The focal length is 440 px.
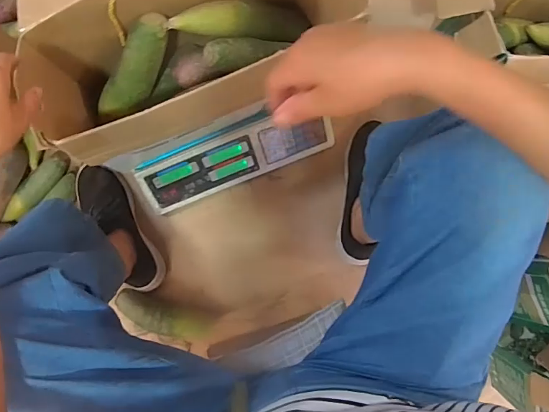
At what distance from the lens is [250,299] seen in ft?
2.511

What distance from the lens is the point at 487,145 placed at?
12.36 inches

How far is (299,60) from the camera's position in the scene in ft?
0.951

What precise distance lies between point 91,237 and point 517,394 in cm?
73.9

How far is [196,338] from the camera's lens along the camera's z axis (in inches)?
29.51

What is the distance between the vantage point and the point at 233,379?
0.461 meters

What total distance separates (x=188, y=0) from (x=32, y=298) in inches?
15.24

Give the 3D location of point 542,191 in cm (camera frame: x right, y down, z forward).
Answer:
(21.8, -1.1, 31.2)

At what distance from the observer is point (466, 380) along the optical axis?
15.65 inches

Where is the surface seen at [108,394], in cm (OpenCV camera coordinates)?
(-14.1, 16.3, 33.7)

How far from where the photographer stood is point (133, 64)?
0.521 meters

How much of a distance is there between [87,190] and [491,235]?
628mm

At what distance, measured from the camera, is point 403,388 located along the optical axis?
1.318 ft

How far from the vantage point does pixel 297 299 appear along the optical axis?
777mm

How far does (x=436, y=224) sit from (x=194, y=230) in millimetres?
486

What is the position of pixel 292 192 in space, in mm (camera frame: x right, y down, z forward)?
(31, -24, 768)
